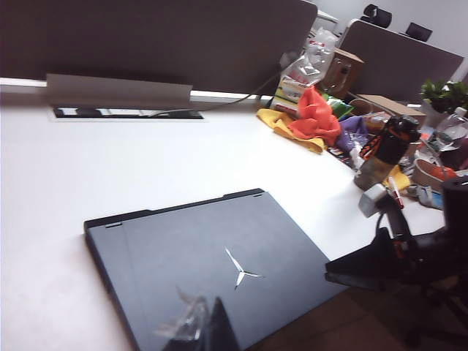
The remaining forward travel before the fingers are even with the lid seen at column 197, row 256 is thirty-two centimetres.
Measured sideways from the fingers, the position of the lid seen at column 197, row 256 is six centimetres to the left.
